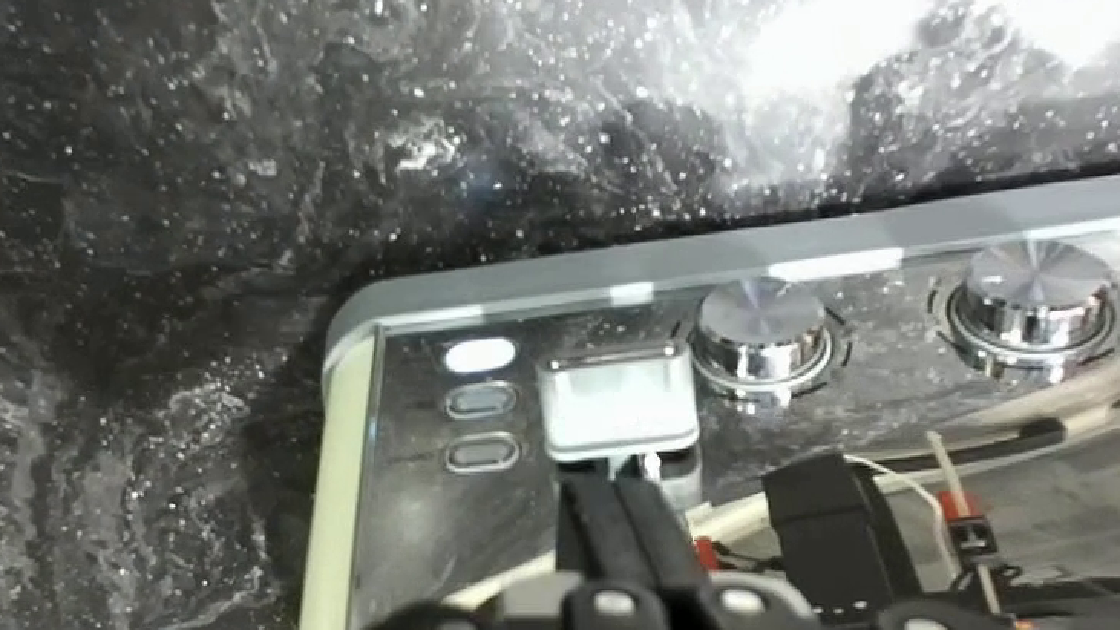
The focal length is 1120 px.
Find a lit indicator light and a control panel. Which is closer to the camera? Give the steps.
Lit indicator light: at (481, 356), depth ~ 26.5 cm
Control panel: at (409, 538), depth ~ 23.5 cm
Depths: 23.5 < 26.5
Closer to the camera: control panel
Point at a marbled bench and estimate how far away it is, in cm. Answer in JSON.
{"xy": [101, 230], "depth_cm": 30.4}
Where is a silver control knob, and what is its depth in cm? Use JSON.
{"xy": [760, 334], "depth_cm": 24.6}
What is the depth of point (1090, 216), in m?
0.262
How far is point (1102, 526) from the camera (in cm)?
21.9
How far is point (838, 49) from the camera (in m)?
0.263
